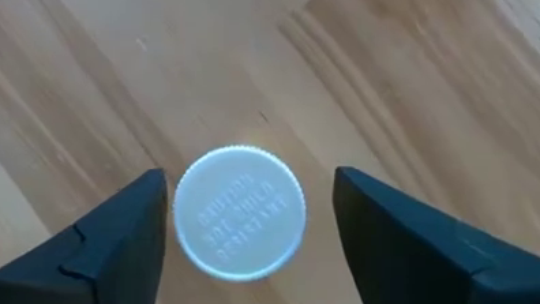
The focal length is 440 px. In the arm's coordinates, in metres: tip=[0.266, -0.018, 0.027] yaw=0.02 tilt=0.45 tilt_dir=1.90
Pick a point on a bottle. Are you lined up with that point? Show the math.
Bottle: pixel (242, 210)
Where the gripper would land: (257, 186)
Error right in the picture ≈ -0.002 m
Error up in the picture ≈ -0.002 m
Picture right, in the arm's axes = (cos(yaw), sin(yaw)) = (cos(0.02), sin(0.02)) = (1.000, 0.020)
Picture up, in the arm's axes = (-sin(yaw), cos(yaw)) = (-0.020, 1.000)
Move = error right × picture right + error up × picture up = -0.002 × (1.000, 0.020) + (-0.002) × (-0.020, 1.000) = (-0.002, -0.002) m
Goal = tip + move = (0.266, -0.018) + (-0.002, -0.002) = (0.264, -0.020) m
Length of the move = √((-0.002)² + (-0.002)²) = 0.003 m
Lined up (within 0.02 m)? 0.003 < 0.02, so yes
